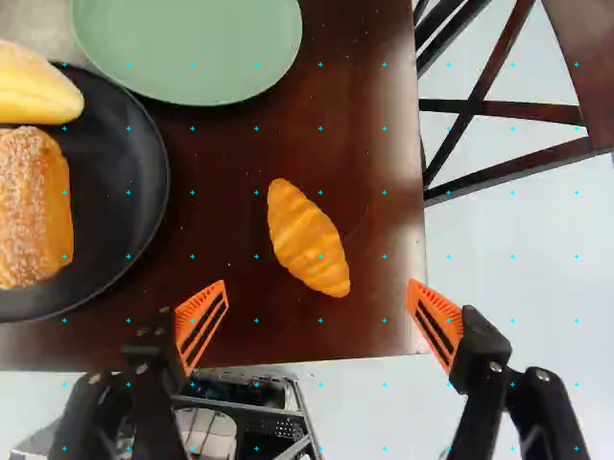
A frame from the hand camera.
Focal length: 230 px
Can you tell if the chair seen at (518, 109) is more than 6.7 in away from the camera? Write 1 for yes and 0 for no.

1

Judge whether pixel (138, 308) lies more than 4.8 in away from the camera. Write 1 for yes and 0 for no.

1

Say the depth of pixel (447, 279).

44 in

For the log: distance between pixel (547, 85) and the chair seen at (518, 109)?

74 in

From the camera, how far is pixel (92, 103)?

9 in

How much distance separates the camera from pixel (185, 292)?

9 in

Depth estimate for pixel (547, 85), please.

60 in

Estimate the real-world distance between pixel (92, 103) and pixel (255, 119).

7 in

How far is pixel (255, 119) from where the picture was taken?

11 in

